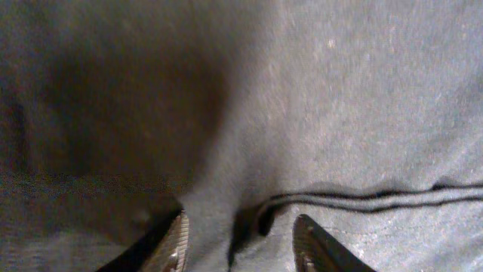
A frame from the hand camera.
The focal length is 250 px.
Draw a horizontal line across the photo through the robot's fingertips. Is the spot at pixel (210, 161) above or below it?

above

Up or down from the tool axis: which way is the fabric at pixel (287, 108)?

up

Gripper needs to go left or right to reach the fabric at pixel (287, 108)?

right

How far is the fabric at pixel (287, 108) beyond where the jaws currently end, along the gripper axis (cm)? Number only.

1.8

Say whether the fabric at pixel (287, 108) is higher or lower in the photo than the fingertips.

higher

